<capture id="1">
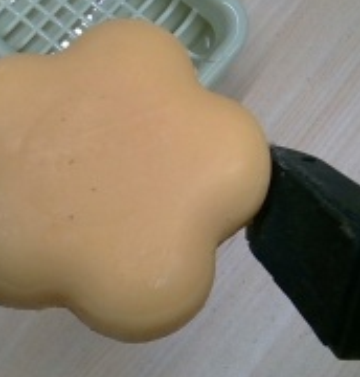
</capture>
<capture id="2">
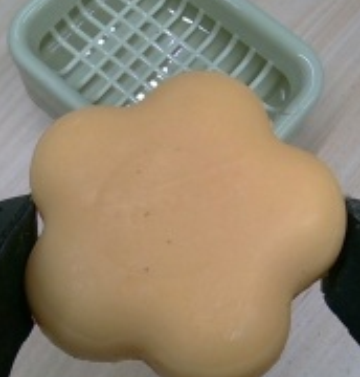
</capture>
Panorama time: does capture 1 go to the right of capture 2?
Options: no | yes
yes
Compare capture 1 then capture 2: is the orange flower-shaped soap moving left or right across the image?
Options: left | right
right
